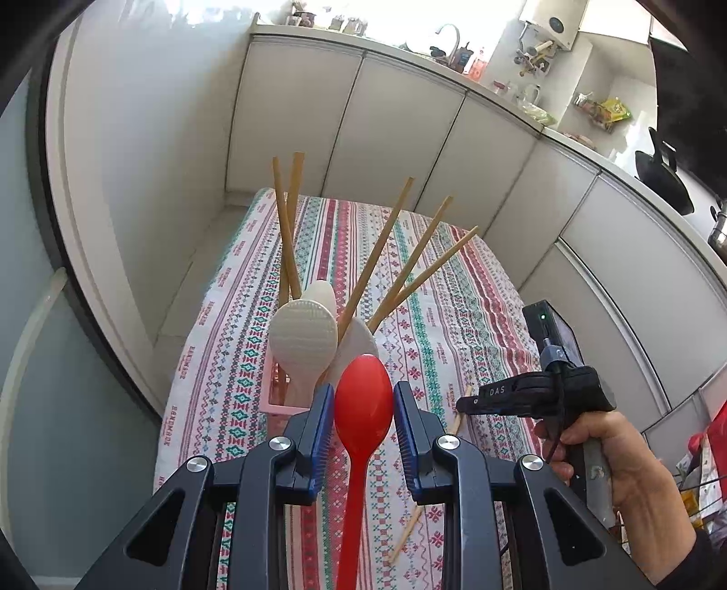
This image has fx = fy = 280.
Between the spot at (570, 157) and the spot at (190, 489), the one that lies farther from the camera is the spot at (570, 157).
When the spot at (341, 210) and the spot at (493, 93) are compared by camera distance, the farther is the spot at (493, 93).
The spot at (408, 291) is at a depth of 20.3 cm.
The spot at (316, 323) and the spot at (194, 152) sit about 73.1 cm from each other.
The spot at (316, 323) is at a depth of 17.9 cm.
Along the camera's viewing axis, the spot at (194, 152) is 55.4 cm out.
